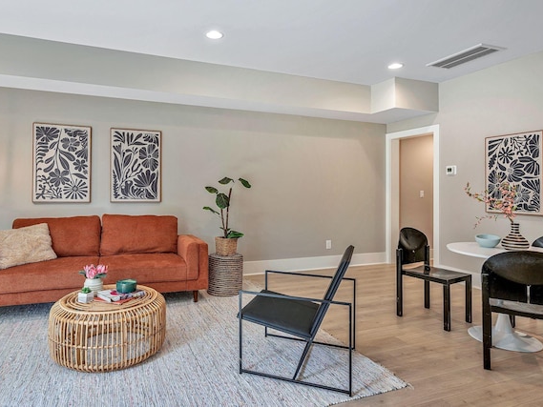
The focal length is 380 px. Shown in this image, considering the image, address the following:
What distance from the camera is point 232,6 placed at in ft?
9.49

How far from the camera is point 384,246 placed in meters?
6.04

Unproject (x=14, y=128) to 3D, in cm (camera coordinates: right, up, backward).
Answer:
(-280, 82, -406)

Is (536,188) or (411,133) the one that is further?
(411,133)

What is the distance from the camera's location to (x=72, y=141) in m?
4.25

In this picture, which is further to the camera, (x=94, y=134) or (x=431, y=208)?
(x=431, y=208)

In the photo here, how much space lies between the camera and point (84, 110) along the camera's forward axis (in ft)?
14.1

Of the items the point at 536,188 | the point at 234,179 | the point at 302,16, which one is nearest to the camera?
the point at 302,16

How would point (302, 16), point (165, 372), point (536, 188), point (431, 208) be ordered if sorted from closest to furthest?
point (165, 372), point (302, 16), point (536, 188), point (431, 208)

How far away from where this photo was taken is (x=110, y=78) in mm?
3857

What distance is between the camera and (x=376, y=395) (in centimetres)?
217

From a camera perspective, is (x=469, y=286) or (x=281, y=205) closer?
(x=469, y=286)

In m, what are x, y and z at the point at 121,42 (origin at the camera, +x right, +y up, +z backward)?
(-1.43, 1.54, -3.58)

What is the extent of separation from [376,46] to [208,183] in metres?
2.52

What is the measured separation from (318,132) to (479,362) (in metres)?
3.67

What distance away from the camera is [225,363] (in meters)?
2.51

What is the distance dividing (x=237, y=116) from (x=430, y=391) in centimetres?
384

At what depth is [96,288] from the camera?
2680 millimetres

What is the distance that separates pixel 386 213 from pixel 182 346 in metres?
4.18

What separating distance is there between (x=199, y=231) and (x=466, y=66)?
12.1 ft

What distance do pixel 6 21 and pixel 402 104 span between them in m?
4.24

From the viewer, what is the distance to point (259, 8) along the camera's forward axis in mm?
2922

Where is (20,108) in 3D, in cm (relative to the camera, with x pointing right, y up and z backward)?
(-274, 104, -407)
